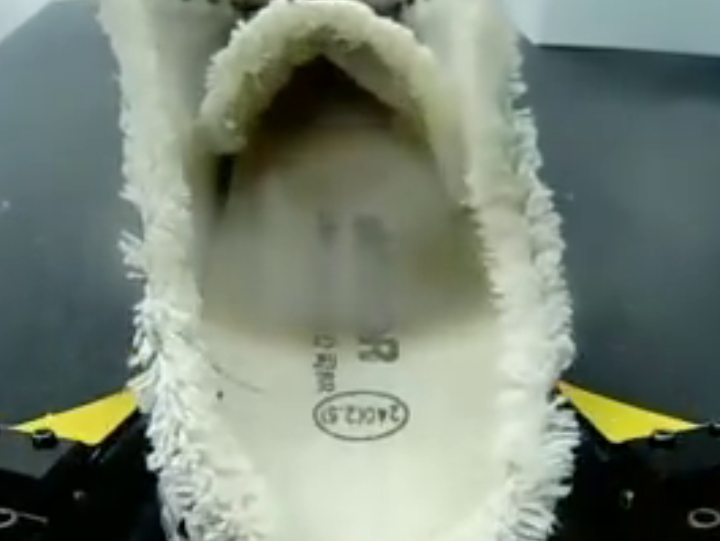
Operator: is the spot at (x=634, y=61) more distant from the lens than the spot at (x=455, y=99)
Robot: yes
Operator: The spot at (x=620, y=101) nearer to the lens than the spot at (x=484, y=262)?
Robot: no
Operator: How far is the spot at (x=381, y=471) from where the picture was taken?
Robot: 9.5 cm
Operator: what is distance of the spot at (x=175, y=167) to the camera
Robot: 9.7 cm
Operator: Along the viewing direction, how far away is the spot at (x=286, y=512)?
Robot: 8.7 cm
